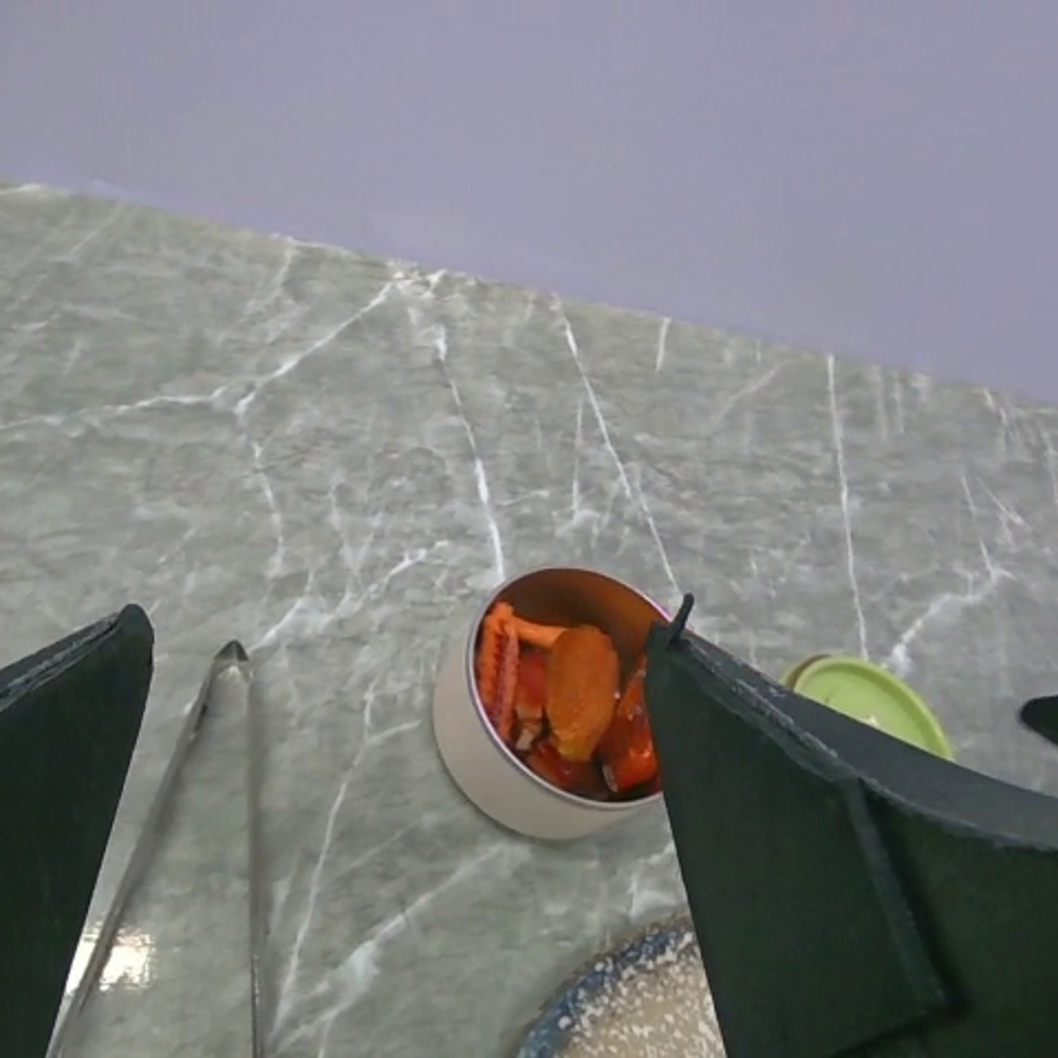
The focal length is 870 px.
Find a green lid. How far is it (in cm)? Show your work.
Pixel: (865, 693)
Edges: (804, 664), (940, 726)
Size in the image = √((940 - 804)² + (726 - 664)²) = 149 px
Physical size ≈ 8.7 cm
Distance = focal length · physical size / size in the image = 870 · 8.7 / 149 = 50.8 cm
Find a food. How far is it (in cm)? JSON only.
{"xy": [547, 682], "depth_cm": 39.3}
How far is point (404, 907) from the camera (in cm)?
36.8
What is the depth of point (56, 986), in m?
0.11
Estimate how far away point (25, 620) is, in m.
0.39
